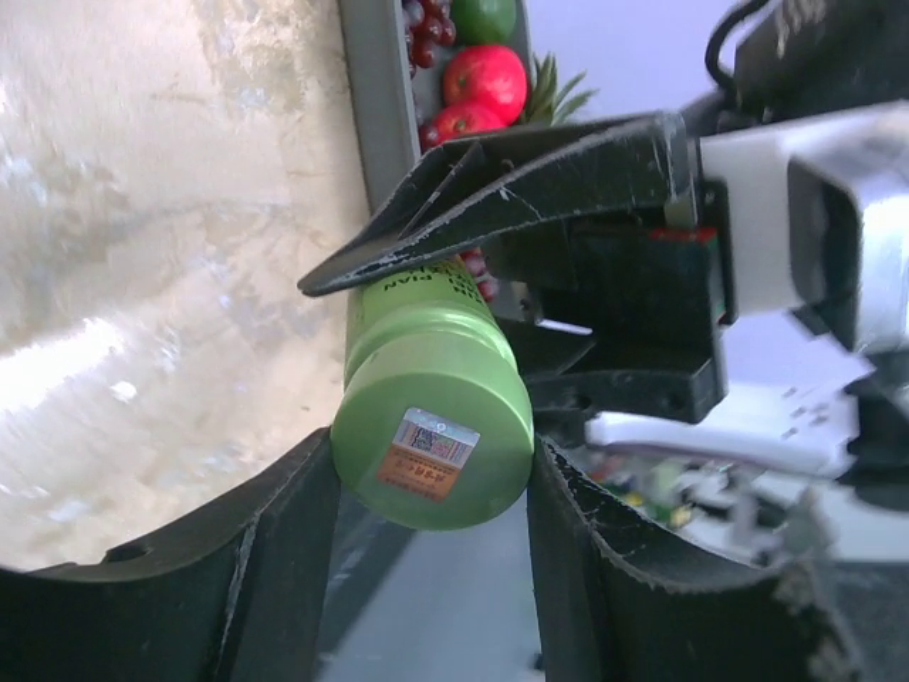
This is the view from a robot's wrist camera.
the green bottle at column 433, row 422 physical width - 4.6 cm
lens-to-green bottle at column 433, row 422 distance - 12.4 cm
